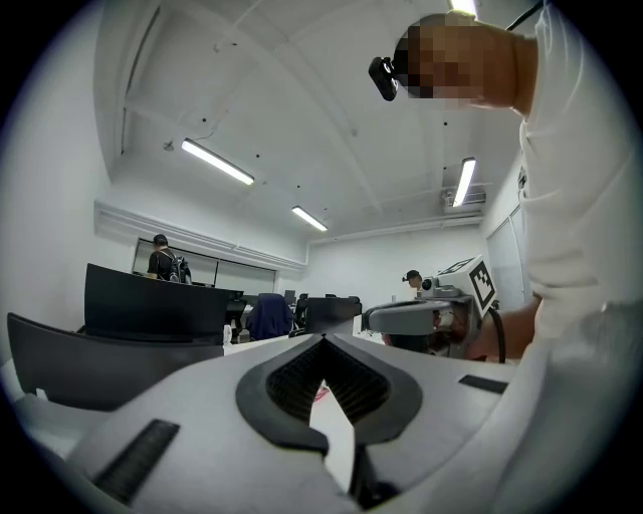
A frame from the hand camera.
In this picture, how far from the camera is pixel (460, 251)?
Roughly 286.1 centimeters.
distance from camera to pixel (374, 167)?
I'd say 266.2 centimeters.
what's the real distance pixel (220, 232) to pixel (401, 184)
Looks like 431.2 centimeters.
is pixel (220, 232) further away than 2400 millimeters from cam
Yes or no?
yes
